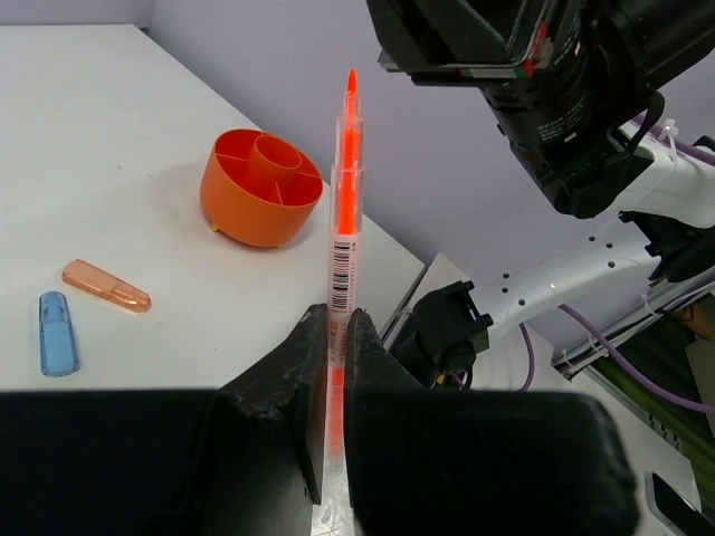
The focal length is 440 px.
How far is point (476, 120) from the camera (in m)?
0.677
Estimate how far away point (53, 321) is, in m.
0.388
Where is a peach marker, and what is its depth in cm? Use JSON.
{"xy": [106, 286], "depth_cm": 43.6}
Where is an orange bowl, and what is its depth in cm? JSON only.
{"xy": [259, 188], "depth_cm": 54.7}
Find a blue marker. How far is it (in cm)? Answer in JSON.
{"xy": [56, 333], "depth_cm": 38.2}
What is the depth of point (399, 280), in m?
0.714
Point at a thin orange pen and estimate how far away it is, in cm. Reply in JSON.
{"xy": [344, 190], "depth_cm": 12.6}
